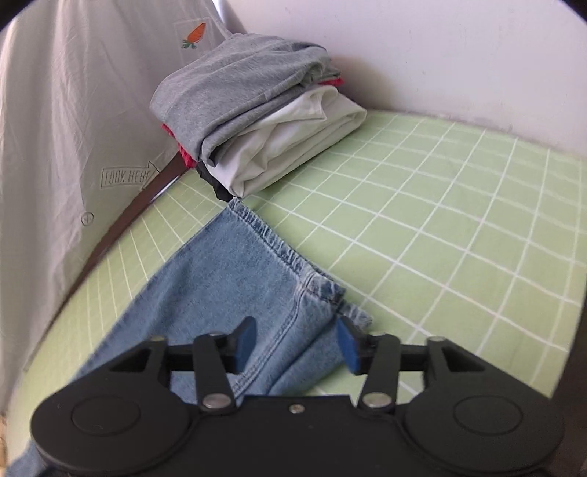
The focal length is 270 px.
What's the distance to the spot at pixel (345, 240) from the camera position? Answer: The depth is 0.244m.
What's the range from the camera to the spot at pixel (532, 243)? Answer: That's 0.160m.
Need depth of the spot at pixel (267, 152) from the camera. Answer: It's roughly 0.305m from the lens.
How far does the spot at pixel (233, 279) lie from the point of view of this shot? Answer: Approximately 0.263m.
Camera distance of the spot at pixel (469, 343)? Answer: I'd estimate 0.144m.
